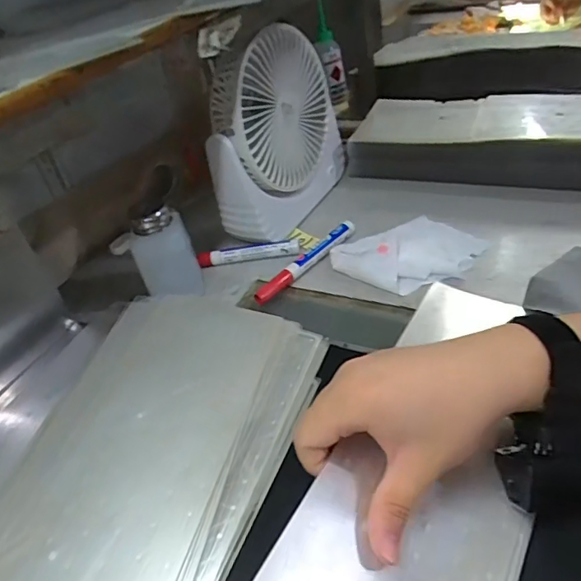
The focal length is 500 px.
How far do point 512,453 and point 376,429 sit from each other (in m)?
0.084

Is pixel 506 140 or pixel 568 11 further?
pixel 568 11

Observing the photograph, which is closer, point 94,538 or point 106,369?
point 94,538

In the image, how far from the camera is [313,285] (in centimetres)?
50.6

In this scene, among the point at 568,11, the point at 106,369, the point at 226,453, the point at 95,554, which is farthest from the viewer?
the point at 568,11

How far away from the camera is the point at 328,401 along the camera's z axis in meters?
0.286

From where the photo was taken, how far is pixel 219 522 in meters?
0.308

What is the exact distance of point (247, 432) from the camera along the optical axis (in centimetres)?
35.8

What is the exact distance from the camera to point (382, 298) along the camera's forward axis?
0.467 meters

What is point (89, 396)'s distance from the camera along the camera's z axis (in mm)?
375

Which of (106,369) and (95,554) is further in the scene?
(106,369)

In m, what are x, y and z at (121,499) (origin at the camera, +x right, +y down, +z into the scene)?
(-0.106, 0.130, 0.312)

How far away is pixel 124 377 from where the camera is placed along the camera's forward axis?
384 mm

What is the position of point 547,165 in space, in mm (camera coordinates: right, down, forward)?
(276, -134, 537)

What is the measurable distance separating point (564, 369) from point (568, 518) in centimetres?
8.6

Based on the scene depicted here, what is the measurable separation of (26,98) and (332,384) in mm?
233

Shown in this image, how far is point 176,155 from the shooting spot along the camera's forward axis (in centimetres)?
72.9

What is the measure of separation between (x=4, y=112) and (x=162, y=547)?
0.256 metres

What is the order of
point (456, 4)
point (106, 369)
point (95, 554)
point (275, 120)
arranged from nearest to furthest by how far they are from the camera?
point (95, 554) → point (106, 369) → point (275, 120) → point (456, 4)

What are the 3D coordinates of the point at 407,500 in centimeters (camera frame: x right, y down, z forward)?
(6.4, 11.4, 27.2)

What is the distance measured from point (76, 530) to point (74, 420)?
82 millimetres

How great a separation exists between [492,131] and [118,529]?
20.89 inches

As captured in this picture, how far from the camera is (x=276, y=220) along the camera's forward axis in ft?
1.825
